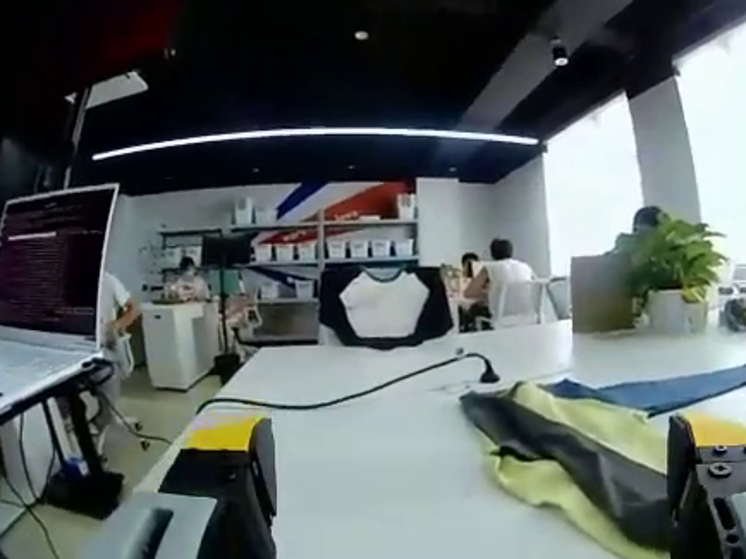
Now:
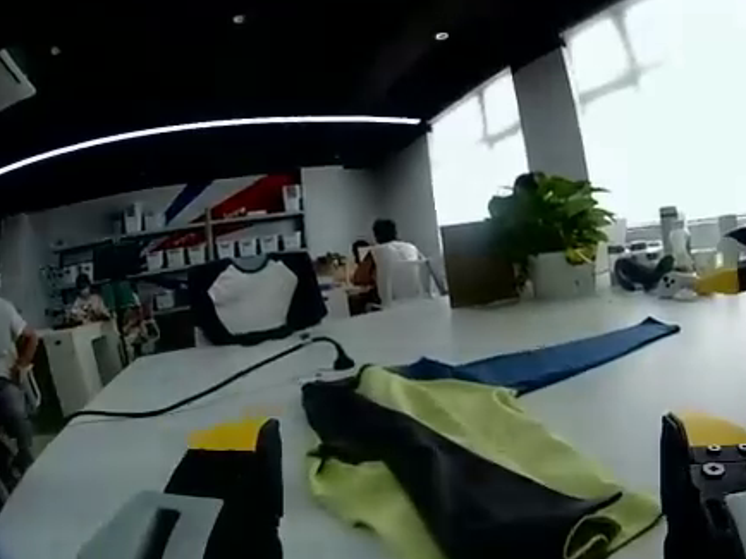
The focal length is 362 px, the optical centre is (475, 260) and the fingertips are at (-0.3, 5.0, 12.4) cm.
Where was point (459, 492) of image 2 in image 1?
[620, 483]
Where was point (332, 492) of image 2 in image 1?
[515, 482]
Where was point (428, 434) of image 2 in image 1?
[589, 441]
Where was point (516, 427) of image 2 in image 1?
[652, 440]
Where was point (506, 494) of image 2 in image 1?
[651, 484]
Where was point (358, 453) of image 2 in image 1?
[531, 453]
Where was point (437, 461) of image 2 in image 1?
[600, 461]
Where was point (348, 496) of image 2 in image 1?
[530, 484]
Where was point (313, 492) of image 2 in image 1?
[499, 481]
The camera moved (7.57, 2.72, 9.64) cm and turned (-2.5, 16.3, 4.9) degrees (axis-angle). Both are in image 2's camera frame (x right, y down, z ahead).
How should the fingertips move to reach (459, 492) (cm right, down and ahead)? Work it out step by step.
Same point in image 1: (620, 483)
Lens distortion: too large to triangulate
Estimated depth: about 19.6 cm
Right of the camera: about -1.0 cm
Down from the camera: about 14.8 cm
From the fingertips = (right, down, depth) - fingertips = (-1.0, 14.8, 19.6) - (-0.3, 5.0, 12.4) = (-0.7, 9.8, 7.2) cm
Between the fingers? no
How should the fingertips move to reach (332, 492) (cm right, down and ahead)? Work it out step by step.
Same point in image 1: (515, 482)
Lens distortion: too large to triangulate
Estimated depth: about 21.3 cm
Right of the camera: about -10.6 cm
Down from the camera: about 17.2 cm
From the fingertips = (right, down, depth) - fingertips = (-10.6, 17.2, 21.3) - (-0.3, 5.0, 12.4) = (-10.3, 12.2, 8.9) cm
Between the fingers? no
